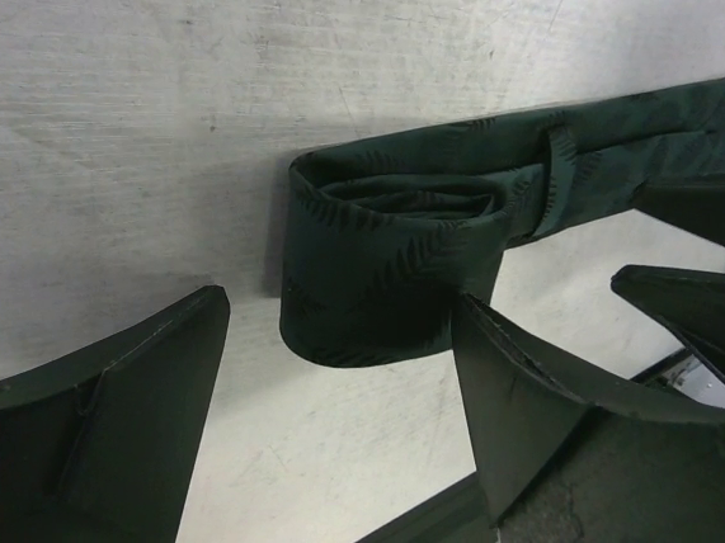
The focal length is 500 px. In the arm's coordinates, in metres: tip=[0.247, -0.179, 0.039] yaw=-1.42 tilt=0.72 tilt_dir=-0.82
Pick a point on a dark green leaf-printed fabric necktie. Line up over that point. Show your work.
Dark green leaf-printed fabric necktie: at (541, 169)
Going straight down, the gripper lands at: (337, 301)
Gap right in the picture ≈ 0.114 m
Gap up in the picture ≈ 0.013 m
Picture right, in the arm's axes = (cos(yaw), sin(yaw)) = (cos(-1.42), sin(-1.42)) = (0.150, -0.989)
Picture up, in the arm's axes = (-sin(yaw), cos(yaw)) = (0.989, 0.150)
Move = gap right · picture right + gap up · picture up = 0.114 · (0.150, -0.989) + 0.013 · (0.989, 0.150) = (0.030, -0.111) m
New position = tip + move = (0.247, -0.179) + (0.030, -0.111) = (0.277, -0.290) m
Length of the move = √(0.030² + (-0.111)²) = 0.115 m
Lined up already (within 0.02 m)? 0.115 ≥ 0.02, so no
